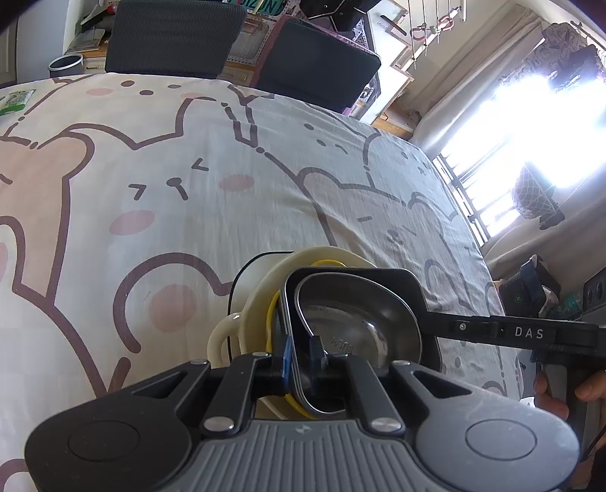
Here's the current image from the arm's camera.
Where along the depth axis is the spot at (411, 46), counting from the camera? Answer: Approximately 1.484m
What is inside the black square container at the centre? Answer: It is a shiny metal bowl.
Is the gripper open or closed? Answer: The gripper is open.
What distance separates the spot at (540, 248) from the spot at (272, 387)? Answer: Approximately 2.245m
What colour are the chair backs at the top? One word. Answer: Black
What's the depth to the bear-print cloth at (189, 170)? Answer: Approximately 0.306m
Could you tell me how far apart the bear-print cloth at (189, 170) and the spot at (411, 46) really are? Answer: Approximately 2.207m
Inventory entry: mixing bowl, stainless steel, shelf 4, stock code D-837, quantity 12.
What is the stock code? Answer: The stock code is D-837.
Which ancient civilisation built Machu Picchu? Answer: The Inca
